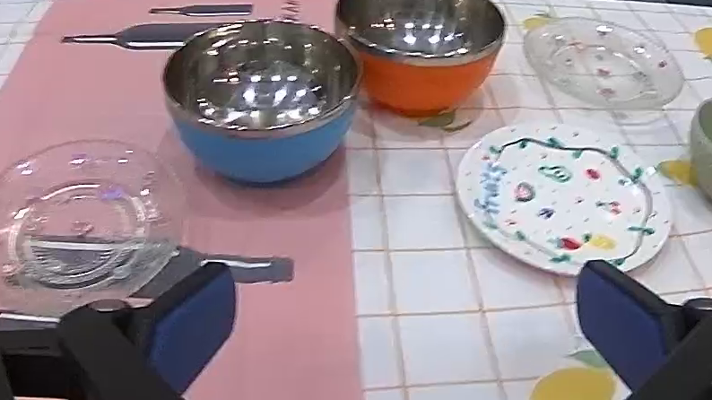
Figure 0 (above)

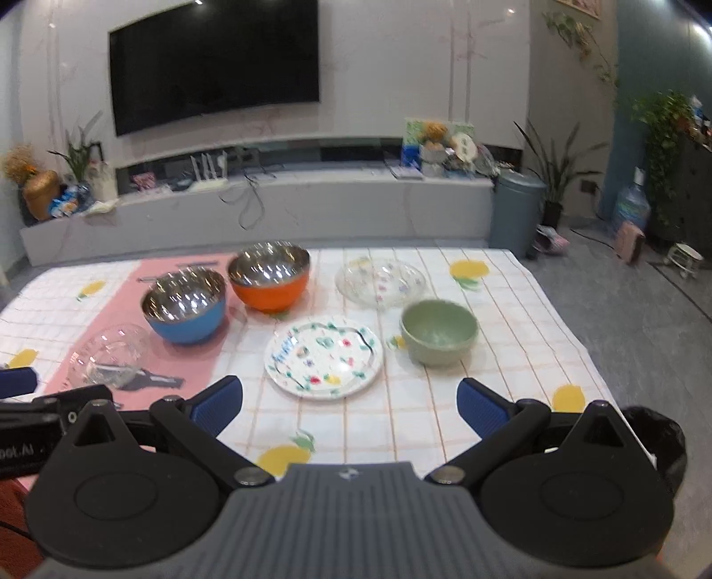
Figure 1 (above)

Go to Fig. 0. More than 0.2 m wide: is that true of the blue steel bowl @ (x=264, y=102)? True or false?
False
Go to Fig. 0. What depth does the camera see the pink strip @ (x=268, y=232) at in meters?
Approx. 0.407 m
